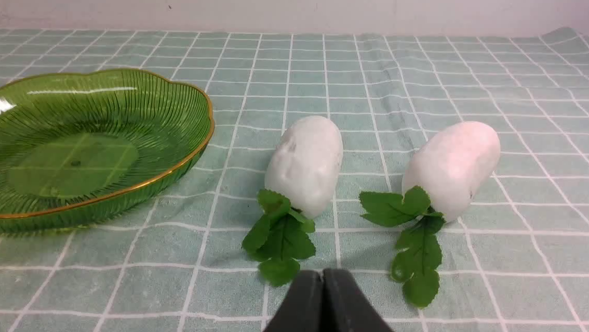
The spot at (115,92) and the spot at (233,228): which is further from the camera? Format: JSON
=> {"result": "spot at (115,92)"}
What's the range from the camera to the spot at (125,41) in inches? Format: JSON
=> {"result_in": 27.7}
What's the depth of the spot at (423,319) in this frame in inches? Format: JSON
=> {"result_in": 11.1}
distance camera the spot at (274,175)
(Unit: inches) Format: JSON
=> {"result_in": 13.4}
The spot at (115,92) and the spot at (210,177): distance in inches? Format: JSON
=> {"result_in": 6.5}
Checking: how far is the spot at (210,177) from my camera right now in inches? Format: JSON
=> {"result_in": 16.1}
In this picture, how far from the camera is the spot at (78,139) in inches? Format: JSON
=> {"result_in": 18.3}
